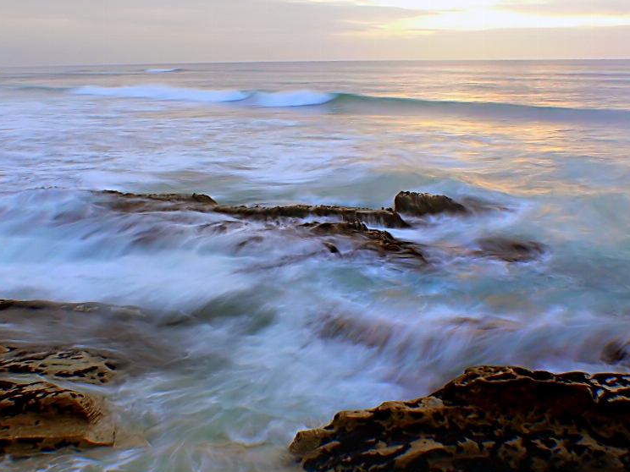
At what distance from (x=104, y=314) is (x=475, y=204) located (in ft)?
13.0

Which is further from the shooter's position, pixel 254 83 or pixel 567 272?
pixel 254 83

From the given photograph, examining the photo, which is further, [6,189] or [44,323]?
[6,189]

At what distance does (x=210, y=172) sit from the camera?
7755 millimetres

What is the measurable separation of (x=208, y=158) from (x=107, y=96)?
18.0 m

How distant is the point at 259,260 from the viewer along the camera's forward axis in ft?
13.9

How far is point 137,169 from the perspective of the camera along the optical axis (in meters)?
7.78

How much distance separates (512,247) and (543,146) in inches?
232

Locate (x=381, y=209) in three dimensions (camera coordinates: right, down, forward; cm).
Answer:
(61, -24, 531)

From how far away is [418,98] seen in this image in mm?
20691

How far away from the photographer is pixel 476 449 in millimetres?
2139

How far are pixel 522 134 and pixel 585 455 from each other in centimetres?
1074

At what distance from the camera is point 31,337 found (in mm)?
3033

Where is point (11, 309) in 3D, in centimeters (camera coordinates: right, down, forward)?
(-180, 43, 334)

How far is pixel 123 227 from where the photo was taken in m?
4.85

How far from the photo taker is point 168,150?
9.51 meters

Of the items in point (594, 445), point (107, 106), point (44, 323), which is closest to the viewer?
point (594, 445)

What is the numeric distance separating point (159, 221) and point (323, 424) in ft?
9.47

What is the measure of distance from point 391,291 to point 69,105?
59.1 ft

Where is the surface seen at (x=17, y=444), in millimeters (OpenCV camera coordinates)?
(-1139, 799, 2150)

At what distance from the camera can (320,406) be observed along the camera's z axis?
8.93ft

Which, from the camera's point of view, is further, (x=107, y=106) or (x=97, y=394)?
(x=107, y=106)

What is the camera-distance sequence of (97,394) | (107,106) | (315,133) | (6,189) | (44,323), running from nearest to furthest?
(97,394)
(44,323)
(6,189)
(315,133)
(107,106)
